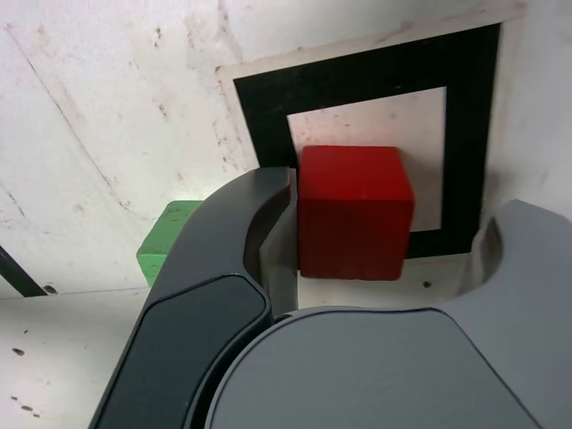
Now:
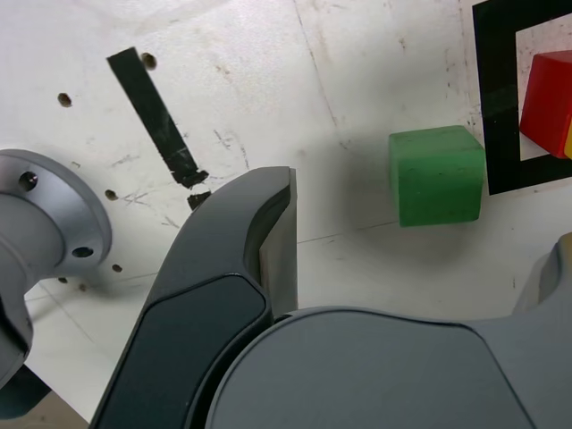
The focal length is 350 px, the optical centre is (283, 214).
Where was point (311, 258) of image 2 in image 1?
[121, 305]
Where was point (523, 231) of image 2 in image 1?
[330, 303]
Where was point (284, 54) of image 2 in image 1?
[24, 101]
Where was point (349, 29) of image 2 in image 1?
[95, 85]
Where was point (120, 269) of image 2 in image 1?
out of view
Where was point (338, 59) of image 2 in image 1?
[91, 116]
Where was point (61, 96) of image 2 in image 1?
out of view
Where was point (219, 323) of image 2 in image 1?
on the gripper
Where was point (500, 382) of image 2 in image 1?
on the gripper
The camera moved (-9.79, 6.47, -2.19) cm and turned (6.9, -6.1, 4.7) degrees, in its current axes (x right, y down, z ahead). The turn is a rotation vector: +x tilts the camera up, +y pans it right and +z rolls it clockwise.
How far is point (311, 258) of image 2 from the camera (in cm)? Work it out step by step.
Match in image 1: (121, 305)
Lens distortion: small
Corrected for the turn = (121, 305) rotated by (-6.9, 6.1, -4.7) degrees = (168, 358)
Parallax in x = 168 - 311 = -143 px
Pixels from centre = 168 - 283 = -115 px
Depth = (focal length × move right - pixels from centre × move ahead) / parallax = (350 × (-9.79) - (-115) × (-2.19)) / (-143) = (-3426.5 - 251.85) / (-143) = -3678.35 / (-143) = 25.7 cm
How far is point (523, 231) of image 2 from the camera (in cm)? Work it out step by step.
Match in image 1: (330, 303)
Lens distortion: small
Corrected for the turn = (330, 303) rotated by (-6.9, 6.1, -4.7) degrees = (381, 346)
Parallax in x = 381 - 523 = -142 px
Pixels from centre = 381 - 283 = 98 px
Depth = (focal length × move right - pixels from centre × move ahead) / parallax = (350 × (-9.79) - 98 × (-2.19)) / (-142) = (-3426.5 - (-214.62)) / (-142) = -3211.88 / (-142) = 22.6 cm
